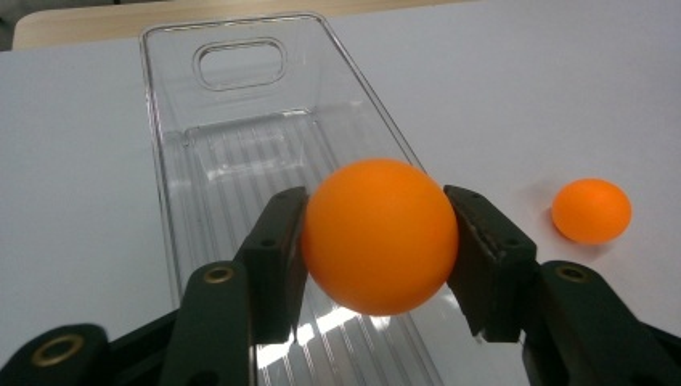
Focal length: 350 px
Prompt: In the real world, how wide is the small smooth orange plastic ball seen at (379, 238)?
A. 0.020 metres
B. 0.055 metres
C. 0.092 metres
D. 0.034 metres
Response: D.

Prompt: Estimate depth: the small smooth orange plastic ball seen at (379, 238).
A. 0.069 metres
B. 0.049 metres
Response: A.

